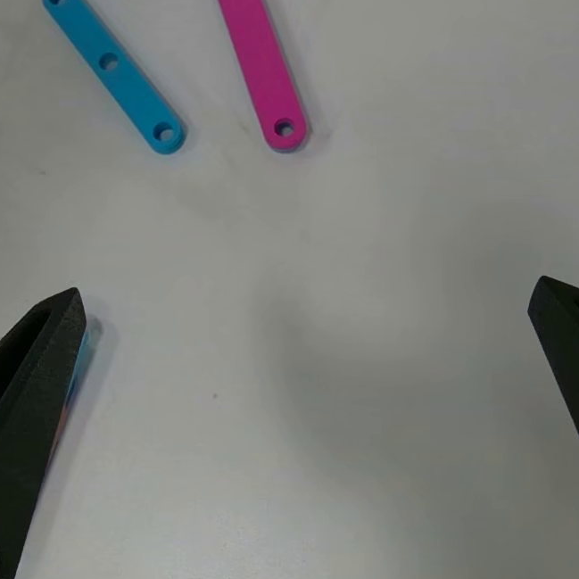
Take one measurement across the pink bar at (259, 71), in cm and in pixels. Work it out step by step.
True size: about 2.1 cm
Opposite edges: (244, 77), (287, 63)
Size in the image = sqrt((287 - 244)^2 + (77 - 63)^2) = 45 px
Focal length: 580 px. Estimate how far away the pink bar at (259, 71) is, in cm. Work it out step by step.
Distance = focal length * true size / size in the image = 580 * 2.1 / 45 = 27.1 cm
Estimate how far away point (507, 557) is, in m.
0.225
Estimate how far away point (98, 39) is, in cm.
28.9
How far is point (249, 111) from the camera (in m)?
0.279
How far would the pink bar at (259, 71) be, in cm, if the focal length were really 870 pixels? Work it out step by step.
Distance = focal length * true size / size in the image = 870 * 2.1 / 45 = 40.6 cm
